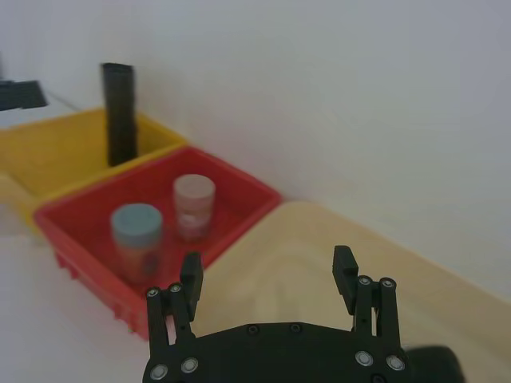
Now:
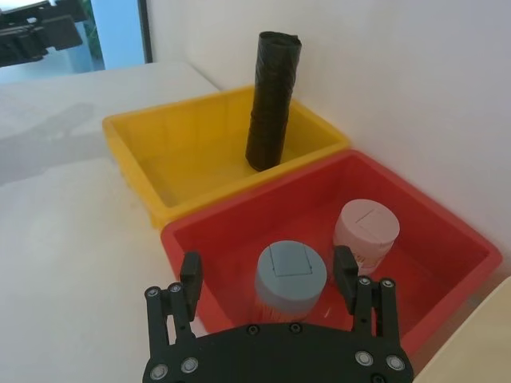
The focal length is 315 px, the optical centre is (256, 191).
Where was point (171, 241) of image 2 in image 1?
[43, 220]
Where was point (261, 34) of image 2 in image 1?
[103, 65]
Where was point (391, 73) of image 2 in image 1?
[202, 89]
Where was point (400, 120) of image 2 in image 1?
[214, 121]
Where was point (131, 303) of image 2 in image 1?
[11, 281]
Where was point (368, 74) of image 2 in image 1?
[188, 91]
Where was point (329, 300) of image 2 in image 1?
[179, 249]
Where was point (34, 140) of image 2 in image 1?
out of view
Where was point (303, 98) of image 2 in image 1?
[149, 112]
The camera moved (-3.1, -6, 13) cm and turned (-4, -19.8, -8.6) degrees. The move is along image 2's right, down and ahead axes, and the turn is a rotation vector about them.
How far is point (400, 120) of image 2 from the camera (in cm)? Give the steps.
Same point in image 1: (214, 121)
Lens distortion: small
Without the rotation = (214, 121) rotated by (4, 19.8, 8.6) degrees = (337, 98)
Disparity in x = 337 - 400 = -63 px
Pixels from centre = 337 - 256 = 81 px
Depth = (focal length · move right - pixels from centre · move ahead) / disparity = (315 · (-3.1) - 81 · 13) / (-63) = (-976.5 - 1053) / (-63) = -2029.5 / (-63) = 32.2 cm
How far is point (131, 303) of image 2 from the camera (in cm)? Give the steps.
Same point in image 1: (11, 281)
Lens distortion: small
Without the rotation = (11, 281) rotated by (4, 19.8, 8.6) degrees = (148, 221)
Disparity in y = 221 - 303 = -82 px
Pixels from centre = 221 - 191 = 30 px
Depth = (focal length · move down - pixels from centre · move ahead) / disparity = (315 · (-6) - 30 · 13) / (-82) = (-1890 - 390) / (-82) = -2280 / (-82) = 27.8 cm
